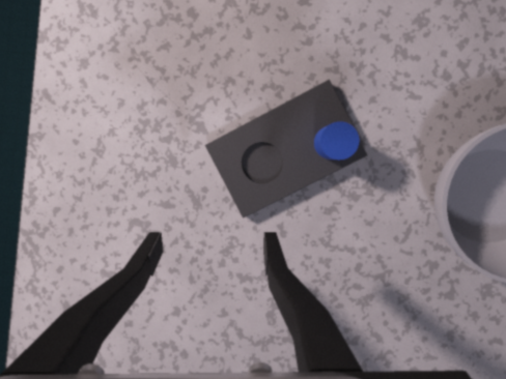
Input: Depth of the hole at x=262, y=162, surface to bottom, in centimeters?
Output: 0.3 cm
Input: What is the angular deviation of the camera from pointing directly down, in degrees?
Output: 7 deg
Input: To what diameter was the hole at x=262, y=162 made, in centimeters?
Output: 2.5 cm
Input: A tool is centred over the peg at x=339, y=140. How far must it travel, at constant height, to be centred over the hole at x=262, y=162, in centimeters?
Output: 4.1 cm
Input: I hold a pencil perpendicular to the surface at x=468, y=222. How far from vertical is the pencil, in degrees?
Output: 0 deg
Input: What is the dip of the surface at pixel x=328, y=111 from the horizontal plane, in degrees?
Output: 0 deg
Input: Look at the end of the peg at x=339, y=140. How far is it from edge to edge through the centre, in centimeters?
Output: 1.9 cm
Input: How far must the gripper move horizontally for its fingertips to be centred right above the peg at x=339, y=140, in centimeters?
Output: 7.4 cm
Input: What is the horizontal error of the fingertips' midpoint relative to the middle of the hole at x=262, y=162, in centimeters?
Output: 3.8 cm
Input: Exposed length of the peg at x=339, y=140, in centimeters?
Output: 2.3 cm
